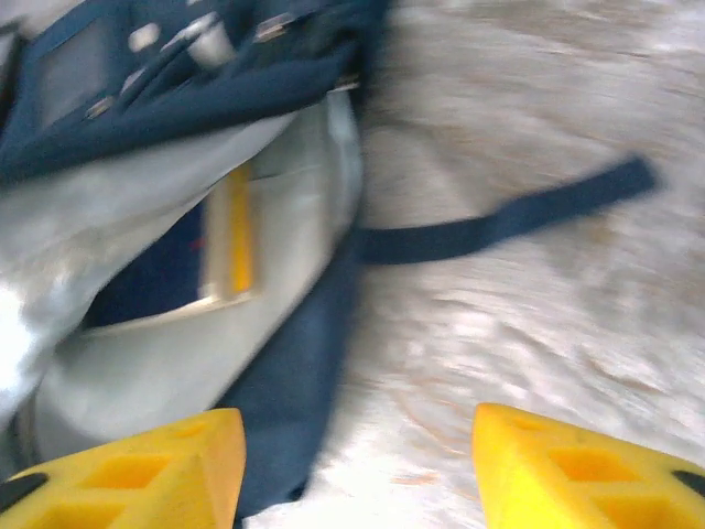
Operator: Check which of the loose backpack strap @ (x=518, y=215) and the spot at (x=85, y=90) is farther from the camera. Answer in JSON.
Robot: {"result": "spot at (x=85, y=90)"}
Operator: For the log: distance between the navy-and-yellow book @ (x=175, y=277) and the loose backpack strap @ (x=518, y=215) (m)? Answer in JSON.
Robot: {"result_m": 0.212}
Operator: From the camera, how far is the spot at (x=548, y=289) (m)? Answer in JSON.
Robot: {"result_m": 0.235}
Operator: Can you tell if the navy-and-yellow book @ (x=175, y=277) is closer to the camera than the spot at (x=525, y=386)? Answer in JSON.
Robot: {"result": false}
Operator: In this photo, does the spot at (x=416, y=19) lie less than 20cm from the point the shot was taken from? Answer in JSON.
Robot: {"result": false}
